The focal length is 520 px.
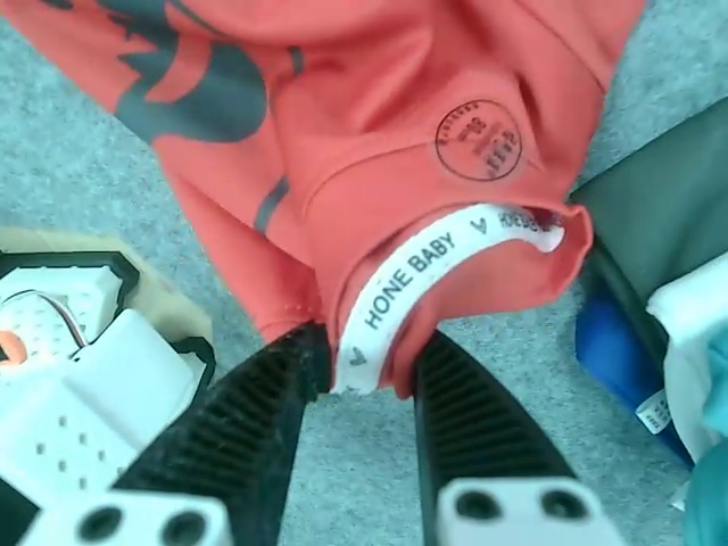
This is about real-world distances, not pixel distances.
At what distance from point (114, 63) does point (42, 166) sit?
2.90 inches

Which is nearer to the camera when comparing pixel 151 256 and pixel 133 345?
pixel 133 345

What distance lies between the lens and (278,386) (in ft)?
0.352

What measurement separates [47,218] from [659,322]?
0.767 ft

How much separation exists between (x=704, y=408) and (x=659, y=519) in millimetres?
173

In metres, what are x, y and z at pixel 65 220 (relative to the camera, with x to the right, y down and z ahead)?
(-0.123, -0.020, 0.218)

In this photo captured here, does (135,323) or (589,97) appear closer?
(589,97)

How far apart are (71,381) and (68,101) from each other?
10.2 cm

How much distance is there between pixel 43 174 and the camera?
20.8cm

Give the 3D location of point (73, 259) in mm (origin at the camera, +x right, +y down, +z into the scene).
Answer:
(-124, -3, 226)

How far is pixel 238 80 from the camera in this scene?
0.154 m

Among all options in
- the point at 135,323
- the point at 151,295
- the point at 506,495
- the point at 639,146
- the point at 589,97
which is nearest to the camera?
the point at 506,495

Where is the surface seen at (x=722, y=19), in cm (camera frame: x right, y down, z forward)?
(10.7, -7.3, 15.0)

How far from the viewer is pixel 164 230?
214 millimetres

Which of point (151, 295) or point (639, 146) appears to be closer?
point (639, 146)

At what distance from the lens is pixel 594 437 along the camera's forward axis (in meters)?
0.238

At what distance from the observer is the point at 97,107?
0.190 meters

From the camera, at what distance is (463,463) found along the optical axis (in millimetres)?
85

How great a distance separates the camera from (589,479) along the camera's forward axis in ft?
0.825

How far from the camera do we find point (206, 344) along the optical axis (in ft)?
0.792

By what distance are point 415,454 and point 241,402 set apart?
0.600ft

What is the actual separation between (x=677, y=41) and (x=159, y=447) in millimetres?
175

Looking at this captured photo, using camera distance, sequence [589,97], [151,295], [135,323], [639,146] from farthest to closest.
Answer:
[151,295], [135,323], [639,146], [589,97]
